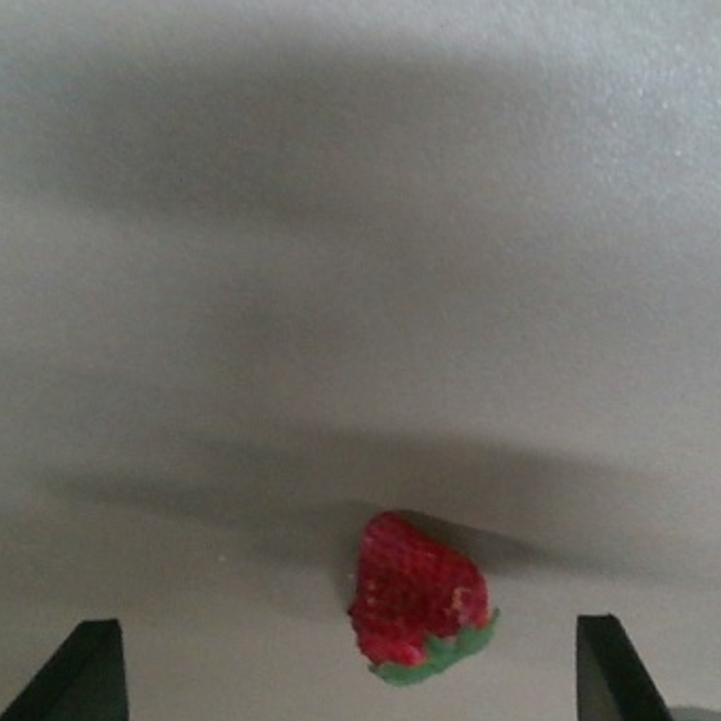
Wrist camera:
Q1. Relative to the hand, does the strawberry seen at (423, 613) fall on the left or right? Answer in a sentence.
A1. For alignment with the strawberry seen at (423, 613), the direction of travel is right.

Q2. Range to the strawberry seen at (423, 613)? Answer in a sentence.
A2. Along the camera's viewing axis, the strawberry seen at (423, 613) is 7.0 inches out.

